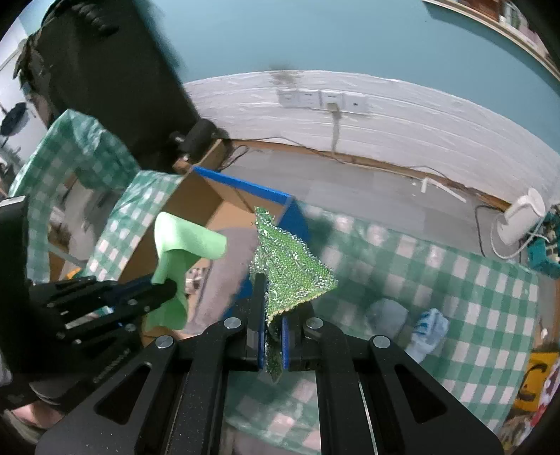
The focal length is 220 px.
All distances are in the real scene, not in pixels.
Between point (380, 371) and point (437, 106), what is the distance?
771mm

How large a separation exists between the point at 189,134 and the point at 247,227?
2.498 feet

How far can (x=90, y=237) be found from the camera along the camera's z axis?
1.104 m

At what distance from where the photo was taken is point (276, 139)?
97.0 centimetres

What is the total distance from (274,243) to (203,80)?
0.977 metres

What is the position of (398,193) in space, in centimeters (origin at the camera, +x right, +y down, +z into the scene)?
(47.5, -13.5, 77.5)

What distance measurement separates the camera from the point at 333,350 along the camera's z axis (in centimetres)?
6.4

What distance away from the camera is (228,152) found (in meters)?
1.085

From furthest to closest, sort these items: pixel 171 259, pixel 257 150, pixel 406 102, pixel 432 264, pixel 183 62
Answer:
1. pixel 257 150
2. pixel 183 62
3. pixel 406 102
4. pixel 432 264
5. pixel 171 259

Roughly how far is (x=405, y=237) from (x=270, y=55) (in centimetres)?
70.1

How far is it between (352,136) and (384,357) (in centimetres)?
86.2

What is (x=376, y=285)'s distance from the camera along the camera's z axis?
31.4cm

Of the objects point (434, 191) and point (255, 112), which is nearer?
point (434, 191)

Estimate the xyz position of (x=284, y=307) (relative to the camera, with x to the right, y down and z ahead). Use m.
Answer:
(0.002, 0.034, 0.087)

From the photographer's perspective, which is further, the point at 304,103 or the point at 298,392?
the point at 304,103

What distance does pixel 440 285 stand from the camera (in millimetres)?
283

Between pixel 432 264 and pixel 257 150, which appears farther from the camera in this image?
pixel 257 150

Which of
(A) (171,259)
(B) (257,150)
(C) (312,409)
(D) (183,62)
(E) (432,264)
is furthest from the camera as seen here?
(B) (257,150)

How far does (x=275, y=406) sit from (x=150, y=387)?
0.305 metres

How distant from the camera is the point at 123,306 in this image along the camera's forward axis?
11.6cm

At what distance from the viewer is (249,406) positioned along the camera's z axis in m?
0.248

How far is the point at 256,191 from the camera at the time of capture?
0.300 metres

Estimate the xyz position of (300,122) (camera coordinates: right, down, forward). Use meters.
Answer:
(0.088, -0.430, 0.823)
